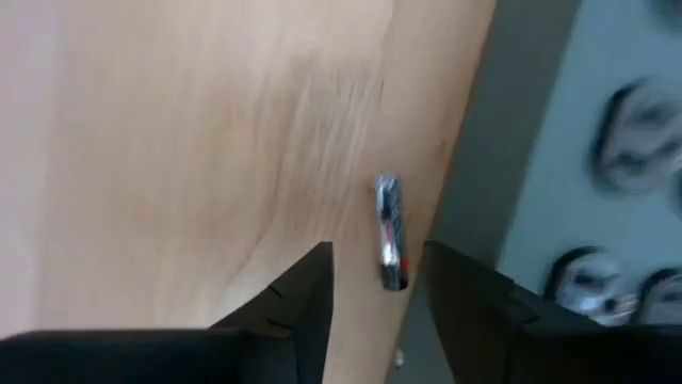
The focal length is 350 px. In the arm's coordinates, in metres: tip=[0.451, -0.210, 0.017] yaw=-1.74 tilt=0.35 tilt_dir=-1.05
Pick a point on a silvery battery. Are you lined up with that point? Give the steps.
Silvery battery: pixel (391, 234)
Where the gripper would land: (358, 238)
Offset right in the image ≈ 0.012 m
Offset up in the image ≈ 0.002 m
Image right, in the arm's axes = (cos(yaw), sin(yaw)) = (cos(-1.74), sin(-1.74)) = (-0.168, -0.986)
Image up, in the arm's axes = (-sin(yaw), cos(yaw)) = (0.986, -0.168)
Move = offset right * image right + offset up * image up = 0.012 * (-0.168, -0.986) + 0.002 * (0.986, -0.168) = (0.000, -0.012) m
New position = tip + move = (0.451, -0.210) + (0.000, -0.012) = (0.451, -0.222) m
Distance to move = sqrt(0.000^2 + (-0.012)^2) = 0.012 m
Lined up (within 0.02 m)? 0.012 < 0.02, so yes
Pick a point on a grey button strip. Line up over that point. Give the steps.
Grey button strip: pixel (533, 160)
Where the gripper would land: (358, 238)
Offset right in the image ≈ 0.034 m
Offset up in the image ≈ 0.030 m
Image right, in the arm's axes = (cos(yaw), sin(yaw)) = (cos(-1.74), sin(-1.74)) = (-0.168, -0.986)
Image up, in the arm's axes = (-sin(yaw), cos(yaw)) = (0.986, -0.168)
Move = offset right * image right + offset up * image up = 0.034 * (-0.168, -0.986) + 0.030 * (0.986, -0.168) = (0.024, -0.039) m
New position = tip + move = (0.451, -0.210) + (0.024, -0.039) = (0.475, -0.249) m
Distance to move = sqrt(0.024^2 + (-0.039)^2) = 0.046 m
Lined up to begin with (within 0.02 m)? 0.046 >= 0.02, so no
